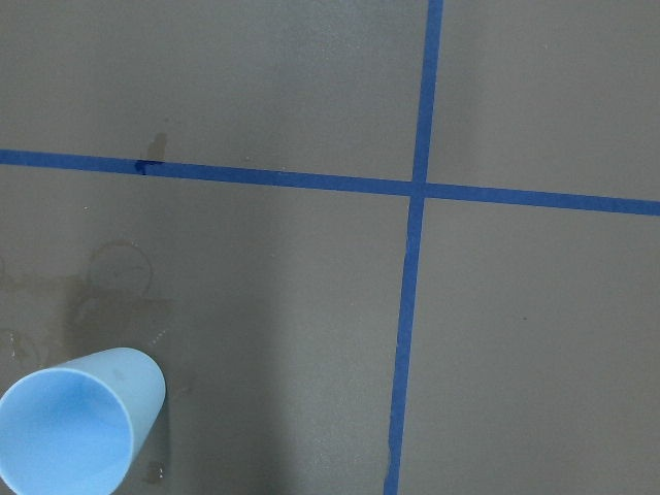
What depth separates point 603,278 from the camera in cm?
33.2

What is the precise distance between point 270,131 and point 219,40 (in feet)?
0.225

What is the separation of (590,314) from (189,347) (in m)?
0.281

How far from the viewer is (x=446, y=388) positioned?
335 mm

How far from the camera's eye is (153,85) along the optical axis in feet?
1.041

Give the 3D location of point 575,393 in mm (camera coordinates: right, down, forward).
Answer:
(175, 105, 337)

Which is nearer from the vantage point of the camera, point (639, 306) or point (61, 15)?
point (61, 15)

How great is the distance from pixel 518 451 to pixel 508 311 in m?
0.101

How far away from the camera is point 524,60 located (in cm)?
32.1

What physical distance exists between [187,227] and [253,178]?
5.6 cm

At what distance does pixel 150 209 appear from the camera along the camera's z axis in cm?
32.3

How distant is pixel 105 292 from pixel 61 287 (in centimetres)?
3.0

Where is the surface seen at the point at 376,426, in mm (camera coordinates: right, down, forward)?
(33, 128, 336)

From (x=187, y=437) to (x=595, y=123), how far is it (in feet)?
1.173

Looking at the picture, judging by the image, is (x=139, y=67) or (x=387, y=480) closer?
(x=139, y=67)

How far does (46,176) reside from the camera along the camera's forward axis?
1.051 ft

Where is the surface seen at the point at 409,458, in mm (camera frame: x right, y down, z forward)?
(57, 151, 338)

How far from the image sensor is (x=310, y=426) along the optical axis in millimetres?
335

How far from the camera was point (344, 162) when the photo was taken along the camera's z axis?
1.061 ft

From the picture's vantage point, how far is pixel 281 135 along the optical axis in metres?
0.321
